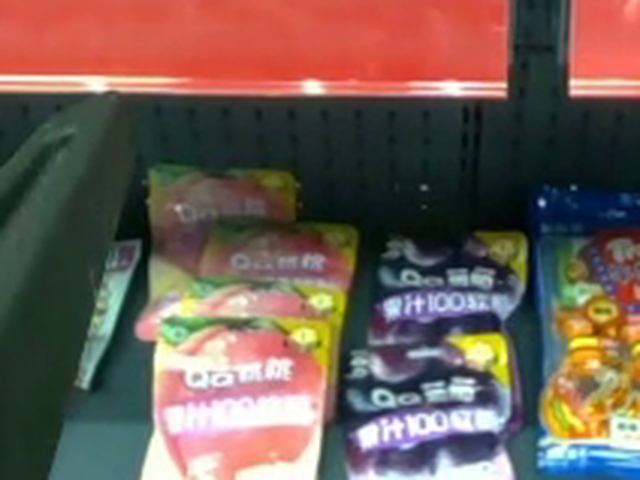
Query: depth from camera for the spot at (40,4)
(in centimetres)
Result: 31.7 centimetres
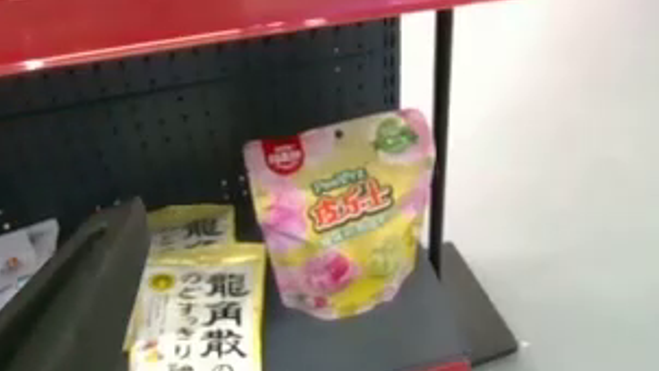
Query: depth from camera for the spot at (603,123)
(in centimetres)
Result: 199.5 centimetres
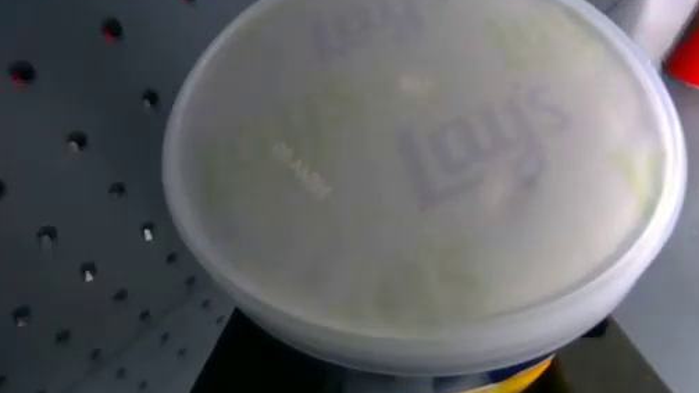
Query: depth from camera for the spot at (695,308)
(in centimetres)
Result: 25.9 centimetres
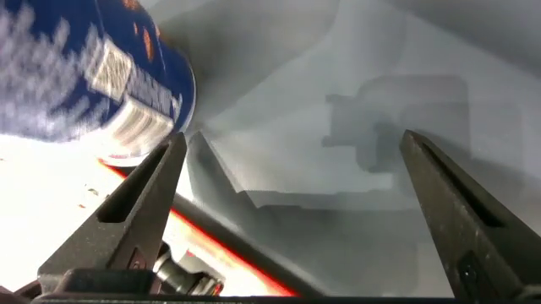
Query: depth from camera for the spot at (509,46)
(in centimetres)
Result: 12.8 centimetres
